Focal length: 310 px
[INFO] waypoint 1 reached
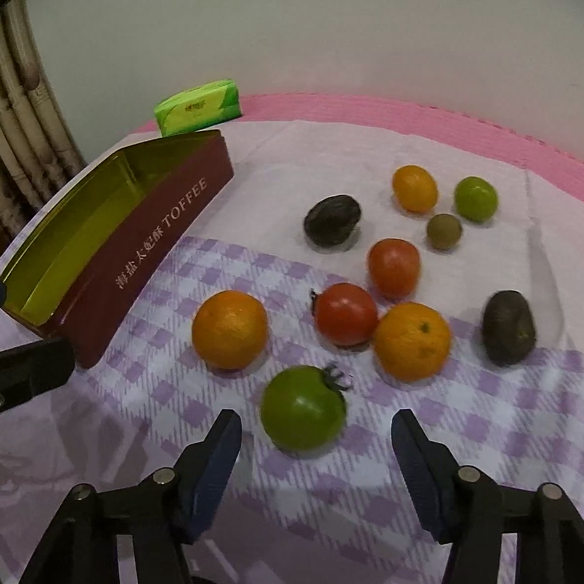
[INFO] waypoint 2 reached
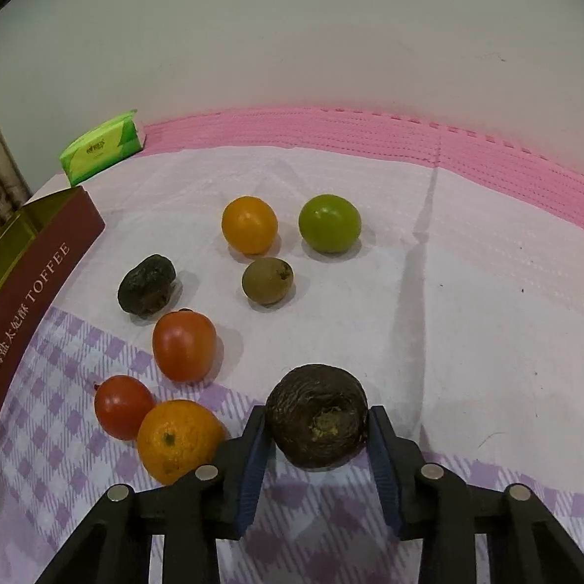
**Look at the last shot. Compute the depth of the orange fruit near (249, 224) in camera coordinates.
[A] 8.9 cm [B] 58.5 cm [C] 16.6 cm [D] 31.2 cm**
[C]

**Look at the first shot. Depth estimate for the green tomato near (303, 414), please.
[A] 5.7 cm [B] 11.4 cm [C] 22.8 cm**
[B]

